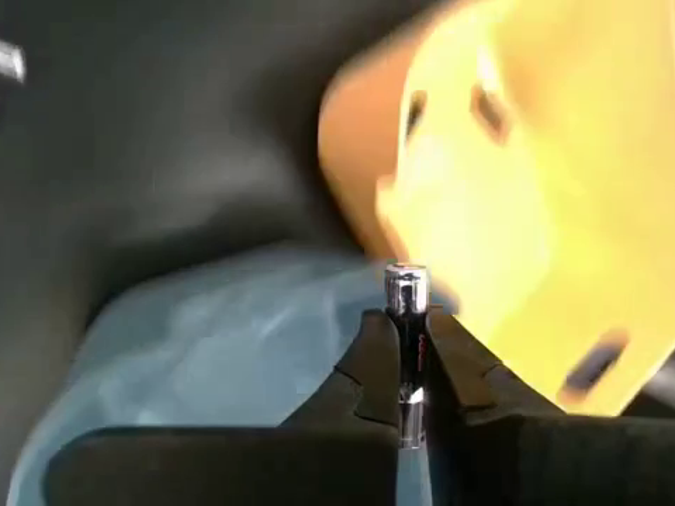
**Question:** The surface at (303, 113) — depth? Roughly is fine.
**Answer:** Roughly 11 inches.

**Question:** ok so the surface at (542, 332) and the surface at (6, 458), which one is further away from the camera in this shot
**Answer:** Farther: the surface at (542, 332)

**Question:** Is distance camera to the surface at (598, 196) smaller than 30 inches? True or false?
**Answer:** true

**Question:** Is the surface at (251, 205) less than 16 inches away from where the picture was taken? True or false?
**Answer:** true

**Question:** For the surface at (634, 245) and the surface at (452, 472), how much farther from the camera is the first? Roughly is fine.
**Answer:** Approximately 11 inches.

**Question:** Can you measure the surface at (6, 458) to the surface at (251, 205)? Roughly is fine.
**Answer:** roughly 7 inches

